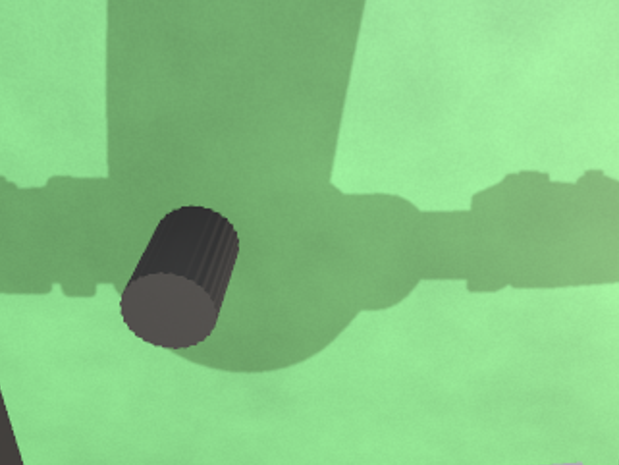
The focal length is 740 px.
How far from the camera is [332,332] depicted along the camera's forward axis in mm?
211

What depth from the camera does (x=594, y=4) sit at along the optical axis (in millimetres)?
155

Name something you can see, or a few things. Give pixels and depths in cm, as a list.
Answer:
- cap (182, 278): 16.9 cm

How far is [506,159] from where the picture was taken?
0.178m

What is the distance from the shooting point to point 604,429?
223mm

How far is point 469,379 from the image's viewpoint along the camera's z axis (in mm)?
216

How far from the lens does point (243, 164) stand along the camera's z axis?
7.30 inches

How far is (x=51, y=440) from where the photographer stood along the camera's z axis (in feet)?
0.797

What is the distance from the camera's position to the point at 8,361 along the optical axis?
227mm
